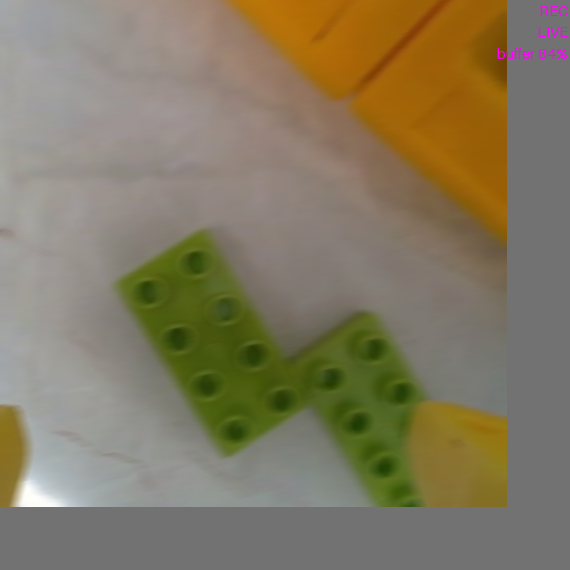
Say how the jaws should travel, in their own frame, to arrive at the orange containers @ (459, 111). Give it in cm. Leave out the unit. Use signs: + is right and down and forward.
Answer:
[+6.1, -5.1, +5.4]
